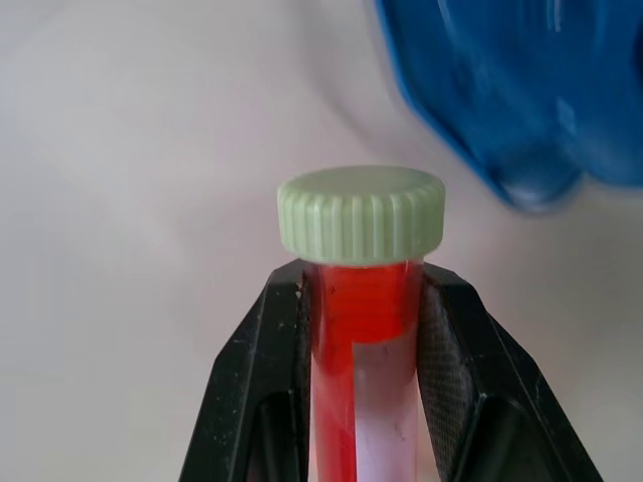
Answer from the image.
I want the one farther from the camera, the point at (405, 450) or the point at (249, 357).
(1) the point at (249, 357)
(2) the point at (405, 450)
2

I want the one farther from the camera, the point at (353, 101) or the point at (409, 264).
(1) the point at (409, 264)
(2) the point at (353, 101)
2

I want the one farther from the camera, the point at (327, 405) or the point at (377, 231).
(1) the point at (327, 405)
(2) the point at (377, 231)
1

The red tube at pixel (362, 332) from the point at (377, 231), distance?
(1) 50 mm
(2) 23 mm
2

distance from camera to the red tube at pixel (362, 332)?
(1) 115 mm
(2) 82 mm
2

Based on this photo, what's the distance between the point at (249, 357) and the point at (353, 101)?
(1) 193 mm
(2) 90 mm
2

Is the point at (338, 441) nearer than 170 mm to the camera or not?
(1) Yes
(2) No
1

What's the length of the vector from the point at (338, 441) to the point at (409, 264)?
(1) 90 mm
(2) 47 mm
2

